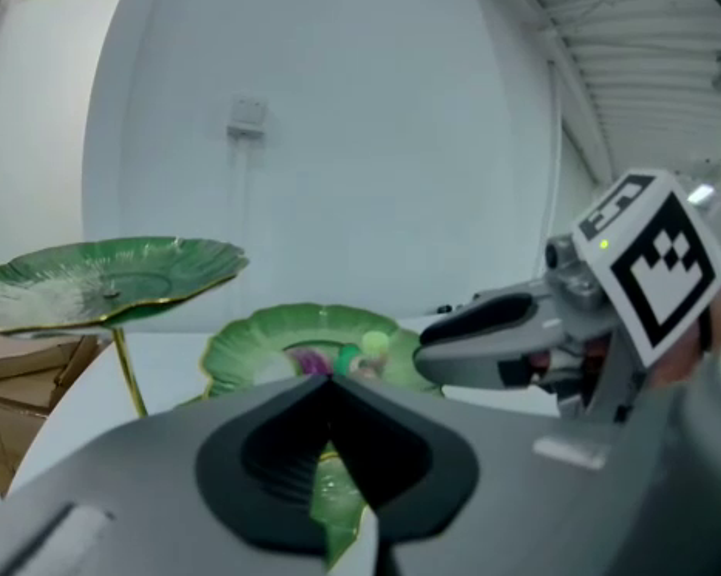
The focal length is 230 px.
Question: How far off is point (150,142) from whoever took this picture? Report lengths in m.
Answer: 0.312 meters

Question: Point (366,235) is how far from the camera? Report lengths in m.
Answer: 0.682 meters

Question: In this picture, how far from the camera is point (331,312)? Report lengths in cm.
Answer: 28.1 centimeters

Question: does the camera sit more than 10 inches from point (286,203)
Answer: yes

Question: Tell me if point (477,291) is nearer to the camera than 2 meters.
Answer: yes

